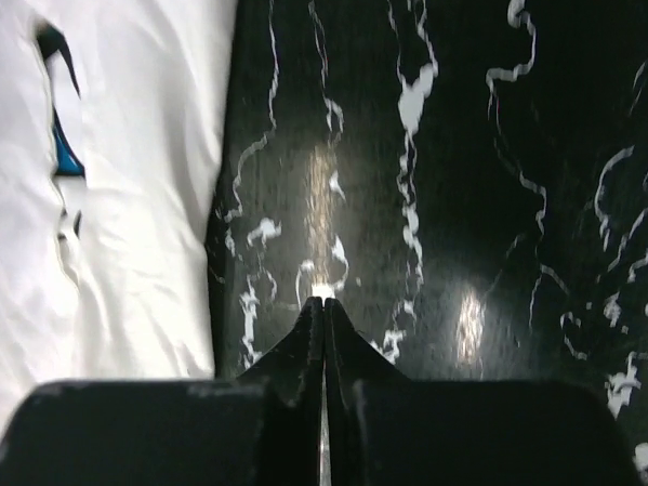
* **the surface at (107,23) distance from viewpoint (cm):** 22
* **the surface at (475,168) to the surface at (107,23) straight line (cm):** 20
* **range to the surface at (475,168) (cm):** 18
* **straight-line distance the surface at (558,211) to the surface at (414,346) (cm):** 9
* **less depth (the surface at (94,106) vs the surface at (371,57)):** surface at (371,57)
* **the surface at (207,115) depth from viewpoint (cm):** 22
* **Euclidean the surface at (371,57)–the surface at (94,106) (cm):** 16
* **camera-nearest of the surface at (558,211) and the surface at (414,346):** surface at (558,211)
